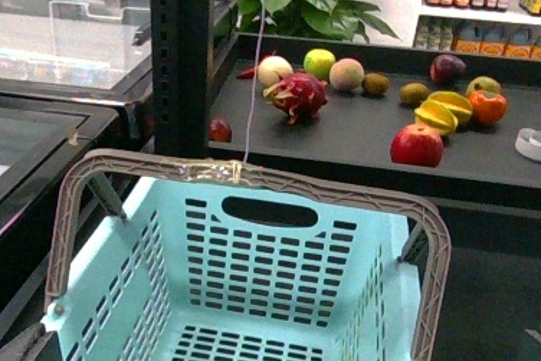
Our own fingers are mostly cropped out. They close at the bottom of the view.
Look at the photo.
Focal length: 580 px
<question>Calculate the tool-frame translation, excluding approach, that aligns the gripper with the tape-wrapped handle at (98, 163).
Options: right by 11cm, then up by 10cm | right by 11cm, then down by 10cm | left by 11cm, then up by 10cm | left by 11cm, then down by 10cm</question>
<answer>left by 11cm, then down by 10cm</answer>
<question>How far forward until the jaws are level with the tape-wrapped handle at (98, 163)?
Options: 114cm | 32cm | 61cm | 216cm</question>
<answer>32cm</answer>
